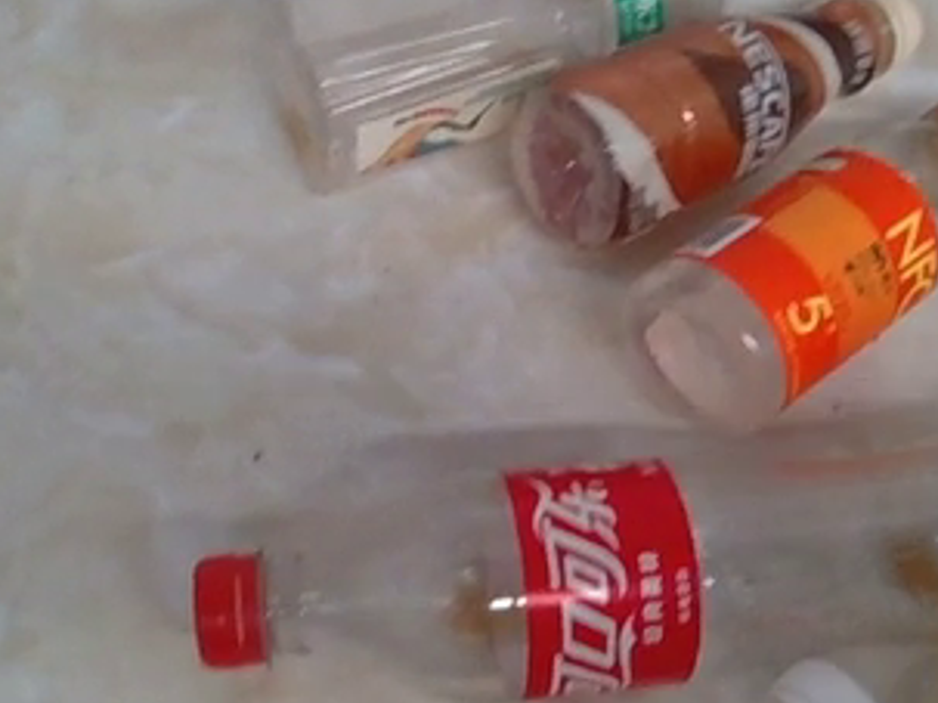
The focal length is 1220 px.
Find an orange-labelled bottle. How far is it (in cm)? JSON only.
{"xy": [818, 277], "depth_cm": 35.1}
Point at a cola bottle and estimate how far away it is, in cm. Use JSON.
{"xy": [602, 577], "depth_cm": 30.6}
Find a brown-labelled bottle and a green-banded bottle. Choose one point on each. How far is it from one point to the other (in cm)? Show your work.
Brown-labelled bottle: at (679, 122), depth ~ 37.5 cm
Green-banded bottle: at (444, 51), depth ~ 40.3 cm
Difference across the image ~ 7.8 cm
Depth difference = 40.3 - 37.5 = 2.8 cm
Straight-line distance = sqrt(difference across the image**2 + depth difference**2) = sqrt(7.8**2 + 2.8**2) = 8.3 cm
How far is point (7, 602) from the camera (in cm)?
35.3
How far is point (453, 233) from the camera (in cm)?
42.0
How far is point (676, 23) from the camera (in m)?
0.422
